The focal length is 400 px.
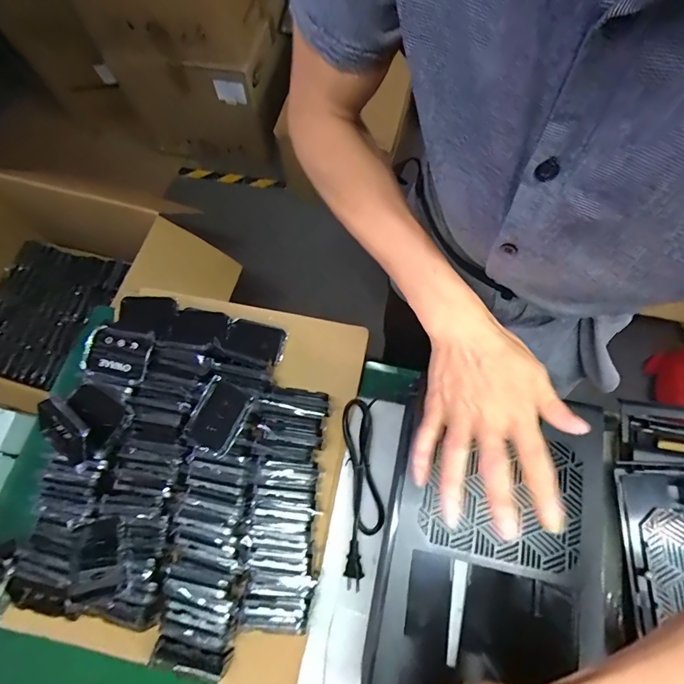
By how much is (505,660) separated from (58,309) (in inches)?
44.62

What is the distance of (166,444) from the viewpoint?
538 mm

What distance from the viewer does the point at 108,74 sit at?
175.8 centimetres

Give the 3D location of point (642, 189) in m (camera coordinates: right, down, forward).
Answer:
(0.150, -0.076, 0.202)

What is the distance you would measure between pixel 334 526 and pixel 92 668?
40.7cm

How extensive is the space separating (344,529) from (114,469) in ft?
1.026

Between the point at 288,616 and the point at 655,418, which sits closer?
the point at 288,616

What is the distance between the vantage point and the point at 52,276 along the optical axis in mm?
1025

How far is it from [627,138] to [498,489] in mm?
219

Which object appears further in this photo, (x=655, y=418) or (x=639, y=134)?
(x=655, y=418)

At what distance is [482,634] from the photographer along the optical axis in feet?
1.731

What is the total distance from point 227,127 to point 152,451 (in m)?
1.414

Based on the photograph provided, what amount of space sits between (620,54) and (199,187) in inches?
68.85

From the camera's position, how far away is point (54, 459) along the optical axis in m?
0.534

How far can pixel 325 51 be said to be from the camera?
0.301m

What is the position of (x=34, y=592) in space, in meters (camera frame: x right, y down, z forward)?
(-0.381, 0.310, 0.501)

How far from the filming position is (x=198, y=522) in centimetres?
50.3

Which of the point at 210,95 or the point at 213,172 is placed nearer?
the point at 210,95

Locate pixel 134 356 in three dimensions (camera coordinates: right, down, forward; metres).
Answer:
(-0.289, 0.020, 0.562)

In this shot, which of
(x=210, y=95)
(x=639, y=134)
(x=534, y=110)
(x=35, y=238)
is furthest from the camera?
(x=210, y=95)

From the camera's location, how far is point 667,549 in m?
0.440

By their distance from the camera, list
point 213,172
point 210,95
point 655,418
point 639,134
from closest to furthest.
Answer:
point 639,134 → point 655,418 → point 210,95 → point 213,172

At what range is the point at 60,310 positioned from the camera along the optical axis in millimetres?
1004
